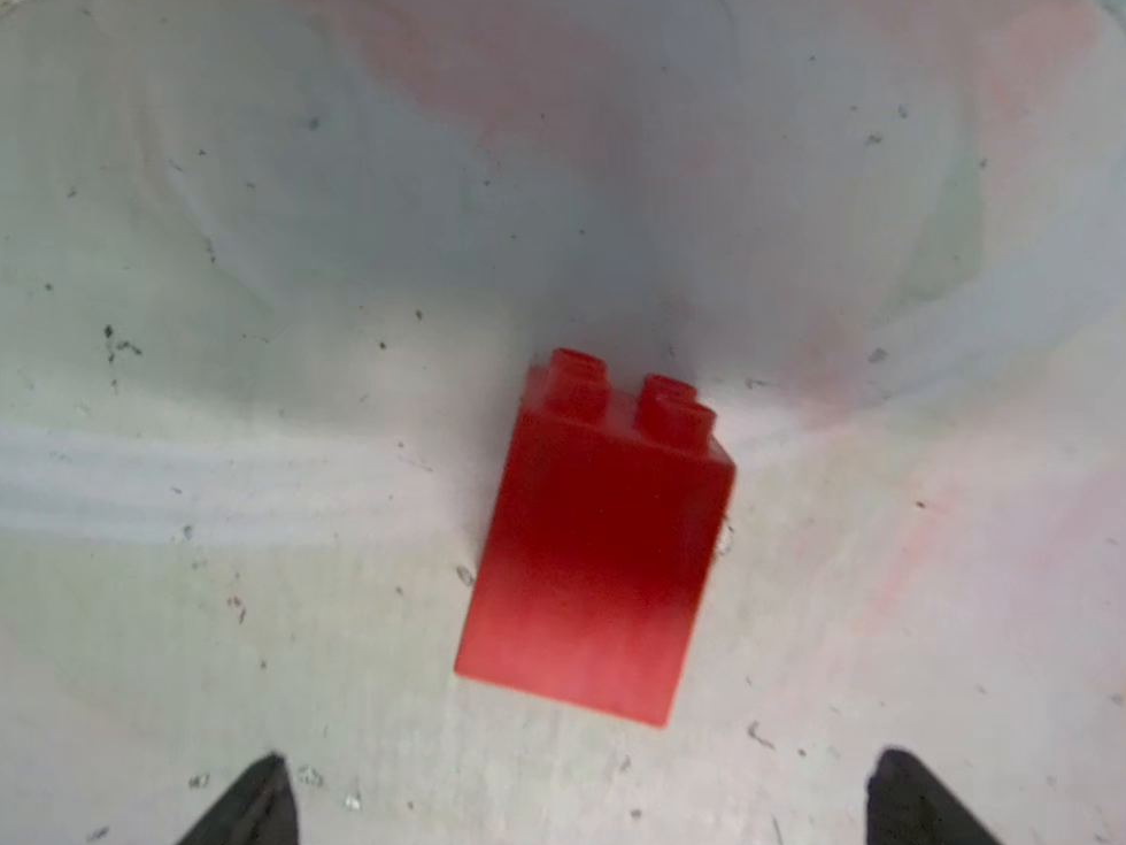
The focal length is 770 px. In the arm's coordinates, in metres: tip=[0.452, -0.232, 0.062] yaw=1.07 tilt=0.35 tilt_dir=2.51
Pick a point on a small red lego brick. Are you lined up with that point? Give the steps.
Small red lego brick: pixel (595, 554)
Where the gripper would land: (576, 682)
Gap right in the image ≈ 0.003 m
Gap up in the image ≈ 0.018 m
Image right, in the arm's axes = (cos(yaw), sin(yaw)) = (cos(1.07), sin(1.07)) = (0.480, 0.877)
Image up, in the arm's axes = (-sin(yaw), cos(yaw)) = (-0.877, 0.480)
Move = gap right · image right + gap up · image up = 0.003 · (0.480, 0.877) + 0.018 · (-0.877, 0.480) = (-0.014, 0.011) m
New position = tip + move = (0.452, -0.232) + (-0.014, 0.011) = (0.438, -0.221) m
Length of the move = √((-0.014)² + 0.011²) = 0.018 m
Lined up (within 0.02 m)? 0.018 < 0.02, so yes
